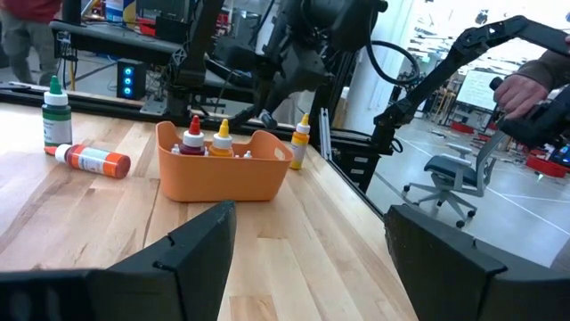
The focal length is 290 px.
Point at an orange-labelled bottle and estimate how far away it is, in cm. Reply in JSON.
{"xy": [92, 160], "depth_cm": 42.6}
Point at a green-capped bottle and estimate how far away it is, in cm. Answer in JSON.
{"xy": [56, 110], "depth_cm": 44.3}
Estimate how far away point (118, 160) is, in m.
0.43
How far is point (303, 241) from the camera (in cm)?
41.0
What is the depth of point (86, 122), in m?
0.59
